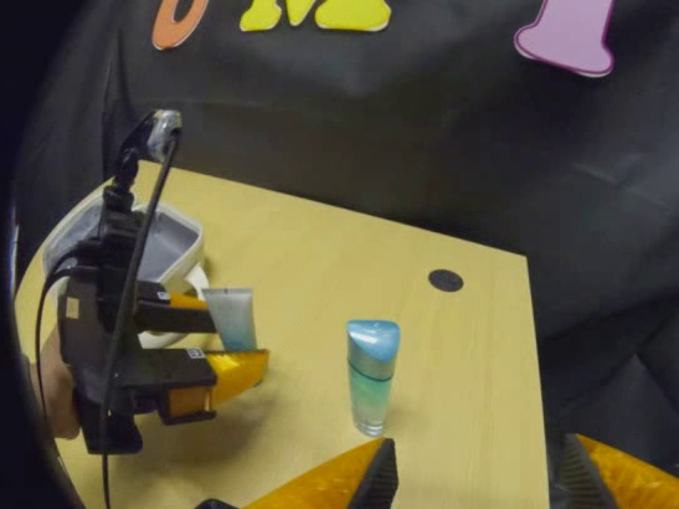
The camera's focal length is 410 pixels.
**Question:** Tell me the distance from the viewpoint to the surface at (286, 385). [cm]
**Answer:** ~43.8 cm

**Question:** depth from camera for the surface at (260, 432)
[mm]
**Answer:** ~381 mm

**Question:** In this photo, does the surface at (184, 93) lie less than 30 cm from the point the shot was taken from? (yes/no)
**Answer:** No

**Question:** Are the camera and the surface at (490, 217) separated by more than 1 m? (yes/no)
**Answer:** No

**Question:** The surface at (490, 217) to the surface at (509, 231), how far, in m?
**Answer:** ~0.048 m

